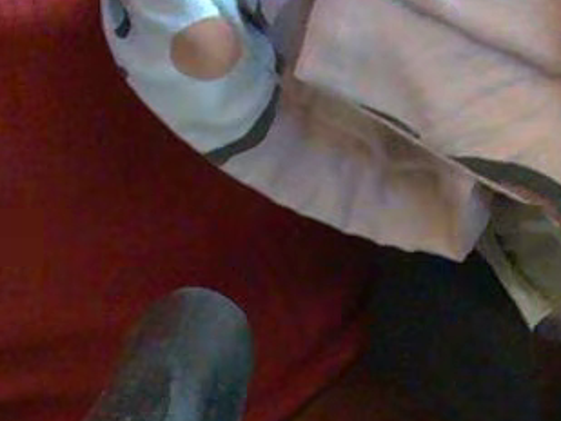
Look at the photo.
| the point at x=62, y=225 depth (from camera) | 14.4 inches |
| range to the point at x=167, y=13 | 11.6 inches |
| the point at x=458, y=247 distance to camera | 13.6 inches |
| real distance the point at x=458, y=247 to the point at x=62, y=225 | 7.6 inches |
